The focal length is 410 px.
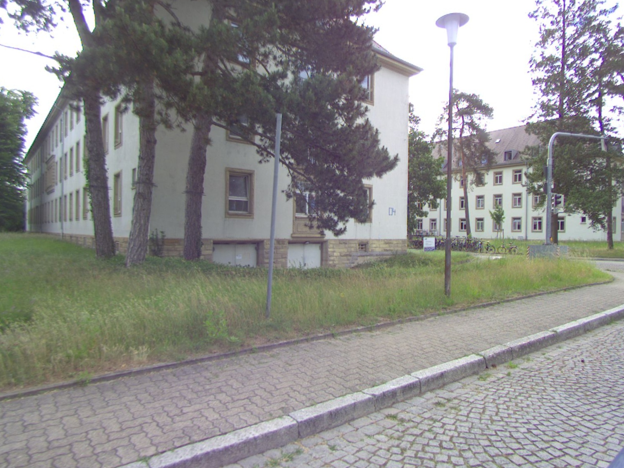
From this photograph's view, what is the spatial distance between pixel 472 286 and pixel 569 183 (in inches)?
1147

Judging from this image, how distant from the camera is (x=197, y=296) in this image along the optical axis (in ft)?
20.1

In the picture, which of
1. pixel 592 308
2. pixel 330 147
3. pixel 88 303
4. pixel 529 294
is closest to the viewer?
pixel 88 303

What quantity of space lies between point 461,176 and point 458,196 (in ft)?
10.9

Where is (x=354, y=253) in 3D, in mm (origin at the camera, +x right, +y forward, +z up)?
(2484, 24283, -1089)

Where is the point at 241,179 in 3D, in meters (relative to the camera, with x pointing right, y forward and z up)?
(-3.78, 22.02, 2.79)

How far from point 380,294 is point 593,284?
7528 mm

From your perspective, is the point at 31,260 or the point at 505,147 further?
the point at 505,147

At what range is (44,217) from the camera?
47.0 meters

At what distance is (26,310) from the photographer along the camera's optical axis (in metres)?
5.33

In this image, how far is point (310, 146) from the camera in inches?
470

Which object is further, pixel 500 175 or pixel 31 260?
pixel 500 175

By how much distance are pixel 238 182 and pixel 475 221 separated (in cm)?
5353

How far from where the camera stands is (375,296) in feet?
23.7

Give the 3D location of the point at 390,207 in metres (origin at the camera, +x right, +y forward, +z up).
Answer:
(5.06, 26.27, 1.63)

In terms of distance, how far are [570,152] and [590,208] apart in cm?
465

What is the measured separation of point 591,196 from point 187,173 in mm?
28590

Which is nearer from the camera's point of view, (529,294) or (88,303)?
(88,303)

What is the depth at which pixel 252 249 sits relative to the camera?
67.0 feet

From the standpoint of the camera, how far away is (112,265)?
11.7 m

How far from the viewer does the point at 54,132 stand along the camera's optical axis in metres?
40.0

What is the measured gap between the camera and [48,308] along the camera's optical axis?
5.08 metres

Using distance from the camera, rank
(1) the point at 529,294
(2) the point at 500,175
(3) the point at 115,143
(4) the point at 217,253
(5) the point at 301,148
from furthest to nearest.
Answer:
(2) the point at 500,175, (3) the point at 115,143, (4) the point at 217,253, (5) the point at 301,148, (1) the point at 529,294
